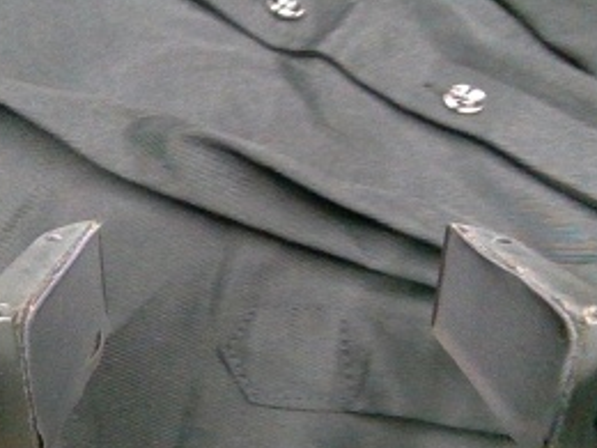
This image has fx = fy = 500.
Operator: Give me the depth of the point at (x=485, y=74). Tell me briefly.
Robot: 0.163m or so.
Operator: Range to the point at (x=212, y=120)? Tell me briefly.
Robot: About 0.142m from the camera.
Operator: Give the depth of the point at (x=490, y=364) relative to the camera. Answer in a sentence.
Robot: It's 0.087m away.
Operator: Report the point-to-point distance between the point at (x=460, y=189) and the point at (x=568, y=244). Tell me briefly.
Robot: Around 0.030m.
Operator: please estimate depth for the point at (x=568, y=244)
Tell me briefly.
Robot: 0.139m from the camera.
Operator: What's the depth to the point at (x=166, y=230)? Answer in a sentence.
Robot: The camera is 0.124m from the point at (x=166, y=230).
Operator: How far is the point at (x=582, y=242) from where the picture was taken? Tell me briefly.
Robot: Roughly 0.140m from the viewpoint.
